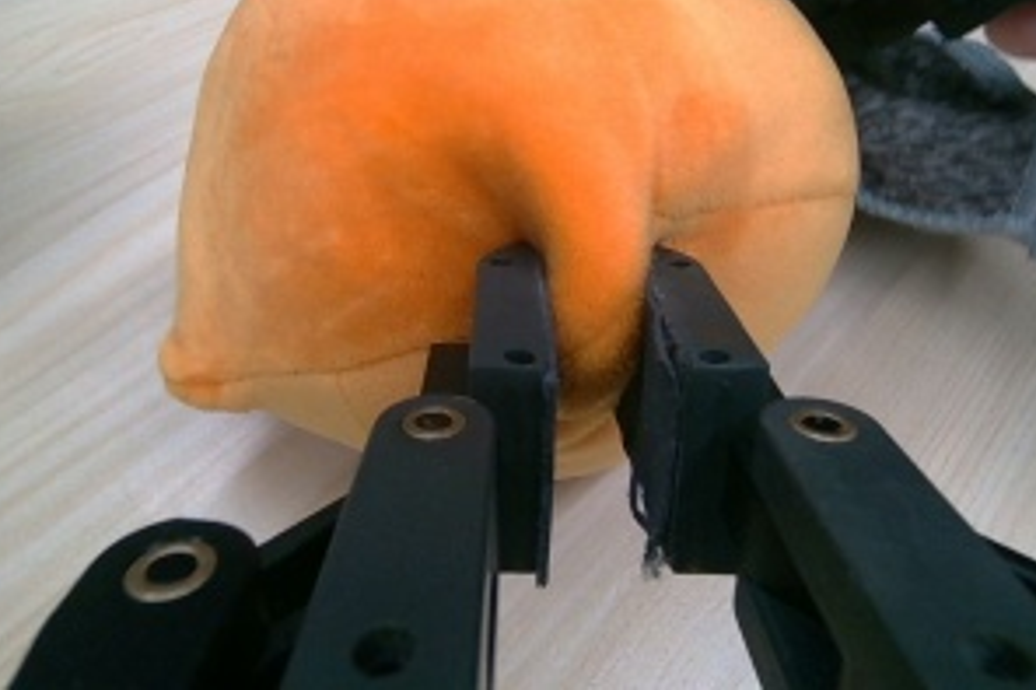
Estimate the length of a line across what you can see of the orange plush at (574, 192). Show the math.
Physical size: about 10.1 cm
Opposite edges: (193, 136), (844, 233)
Size in pixels = sqrt((844 - 193)^2 + (233 - 136)^2) = 658 px
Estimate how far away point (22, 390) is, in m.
0.185
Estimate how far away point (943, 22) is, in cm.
14.6
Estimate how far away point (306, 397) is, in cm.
11.5
